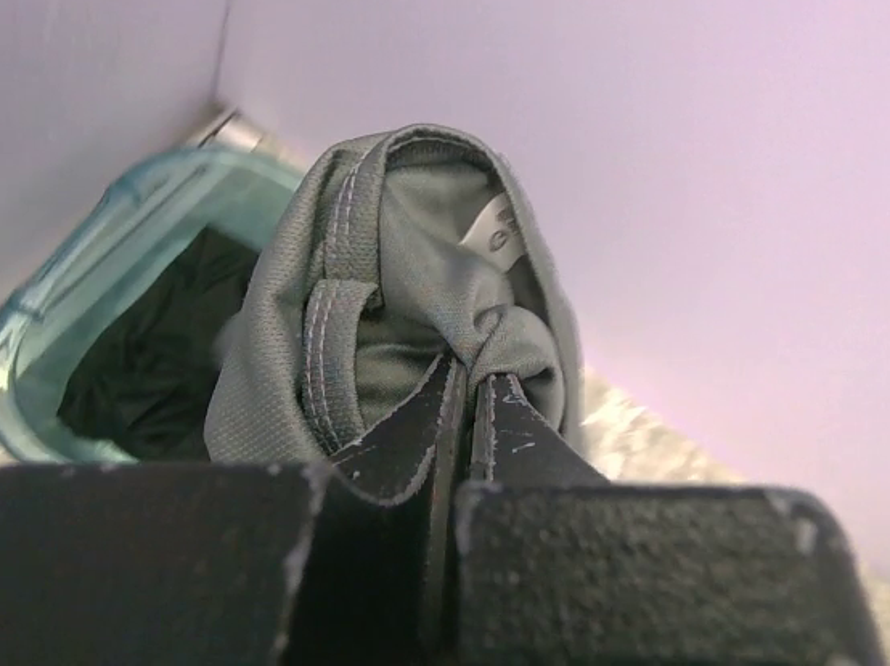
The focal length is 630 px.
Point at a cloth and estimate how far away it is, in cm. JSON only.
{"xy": [138, 392], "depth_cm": 42.0}
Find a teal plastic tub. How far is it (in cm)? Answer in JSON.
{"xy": [188, 191], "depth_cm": 44.5}
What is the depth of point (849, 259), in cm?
40.6
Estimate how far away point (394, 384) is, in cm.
13.9
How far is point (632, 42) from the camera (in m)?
0.360
